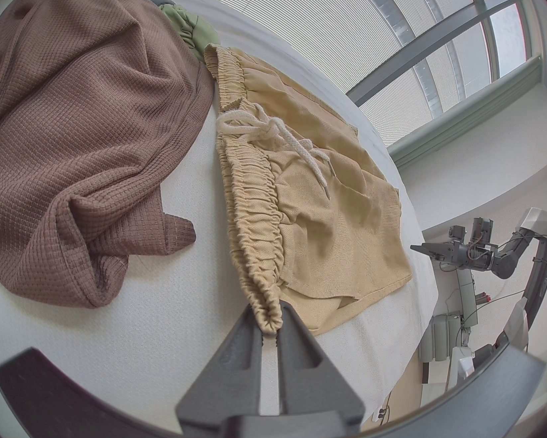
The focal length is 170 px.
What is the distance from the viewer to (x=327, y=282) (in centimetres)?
13.9

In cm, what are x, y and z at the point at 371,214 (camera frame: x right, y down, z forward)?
(15.3, -0.6, 25.0)

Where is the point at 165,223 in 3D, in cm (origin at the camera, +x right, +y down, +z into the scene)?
(-5.7, 0.2, 8.2)

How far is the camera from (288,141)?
0.12m

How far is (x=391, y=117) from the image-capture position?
1.25 metres

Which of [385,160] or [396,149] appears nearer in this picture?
[385,160]

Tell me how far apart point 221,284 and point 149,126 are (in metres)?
0.12

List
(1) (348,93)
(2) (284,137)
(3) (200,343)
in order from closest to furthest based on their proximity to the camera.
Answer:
(3) (200,343) < (2) (284,137) < (1) (348,93)

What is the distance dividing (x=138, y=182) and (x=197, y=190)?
49mm

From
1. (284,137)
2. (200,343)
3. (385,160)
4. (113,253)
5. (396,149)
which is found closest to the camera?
(113,253)

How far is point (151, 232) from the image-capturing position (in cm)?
7.0

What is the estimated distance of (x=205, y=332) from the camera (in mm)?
84

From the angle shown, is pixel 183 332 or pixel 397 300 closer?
pixel 183 332

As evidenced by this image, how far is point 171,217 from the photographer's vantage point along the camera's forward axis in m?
0.09

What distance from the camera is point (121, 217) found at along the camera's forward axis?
0.06 m

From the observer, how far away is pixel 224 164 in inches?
4.30

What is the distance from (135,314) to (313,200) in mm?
133

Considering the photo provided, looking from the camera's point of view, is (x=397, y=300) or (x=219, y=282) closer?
(x=219, y=282)

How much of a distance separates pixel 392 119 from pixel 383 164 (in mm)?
1092

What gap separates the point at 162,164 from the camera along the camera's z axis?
0.09m

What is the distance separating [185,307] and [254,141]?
120 mm

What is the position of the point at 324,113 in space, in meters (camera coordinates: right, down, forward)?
(0.121, -0.244, 0.354)

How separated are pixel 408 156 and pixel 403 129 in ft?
1.04
